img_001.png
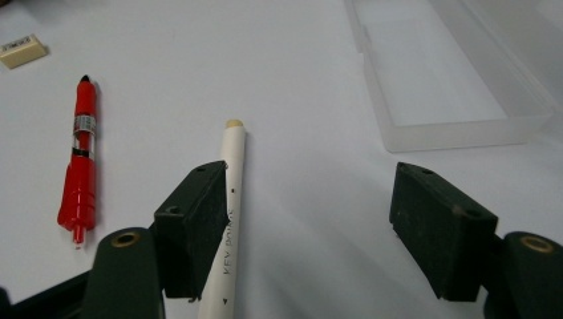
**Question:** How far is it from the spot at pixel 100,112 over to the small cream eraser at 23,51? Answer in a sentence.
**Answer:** In the real scene, the spot at pixel 100,112 and the small cream eraser at 23,51 are separated by 130 mm, point to point.

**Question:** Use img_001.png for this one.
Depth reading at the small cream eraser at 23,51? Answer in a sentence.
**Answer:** Relative to the camera, the small cream eraser at 23,51 sits at a depth of 254 mm.

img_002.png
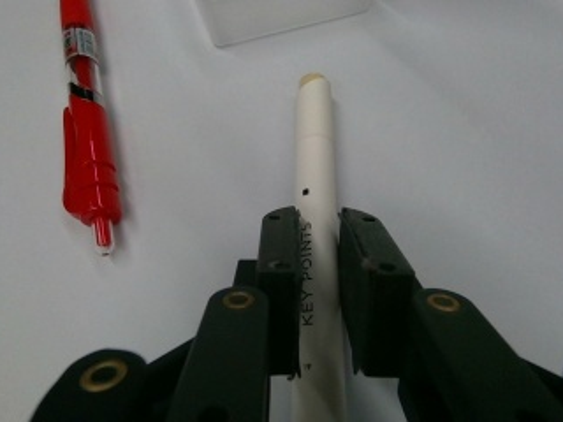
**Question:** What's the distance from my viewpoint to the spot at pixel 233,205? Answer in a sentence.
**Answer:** The spot at pixel 233,205 lies at roughly 123 mm from the camera.

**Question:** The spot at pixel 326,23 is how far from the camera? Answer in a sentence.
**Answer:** Along the camera's viewing axis, the spot at pixel 326,23 is 161 mm out.

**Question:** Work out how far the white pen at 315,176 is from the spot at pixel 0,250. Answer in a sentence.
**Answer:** The 3D distance between the white pen at 315,176 and the spot at pixel 0,250 comes to 99 mm.

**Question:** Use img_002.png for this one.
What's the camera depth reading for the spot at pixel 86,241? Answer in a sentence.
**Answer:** The picture puts the spot at pixel 86,241 at a depth of 118 mm.

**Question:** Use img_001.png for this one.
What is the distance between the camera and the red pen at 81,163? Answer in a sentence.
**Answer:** Judging by eye, the red pen at 81,163 is 161 mm from the camera.

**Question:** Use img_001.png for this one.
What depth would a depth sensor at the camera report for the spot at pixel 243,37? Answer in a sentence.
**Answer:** The distance between the lens and the spot at pixel 243,37 is 240 mm.

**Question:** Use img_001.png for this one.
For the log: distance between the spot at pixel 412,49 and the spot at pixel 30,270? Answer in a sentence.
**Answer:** The direct distance between the spot at pixel 412,49 and the spot at pixel 30,270 works out to 255 mm.

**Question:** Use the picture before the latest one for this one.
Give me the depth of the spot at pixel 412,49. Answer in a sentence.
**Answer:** Along the camera's viewing axis, the spot at pixel 412,49 is 201 mm out.

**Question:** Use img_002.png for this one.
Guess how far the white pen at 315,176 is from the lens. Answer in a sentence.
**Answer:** In camera coordinates, the white pen at 315,176 has a depth of 98 mm.

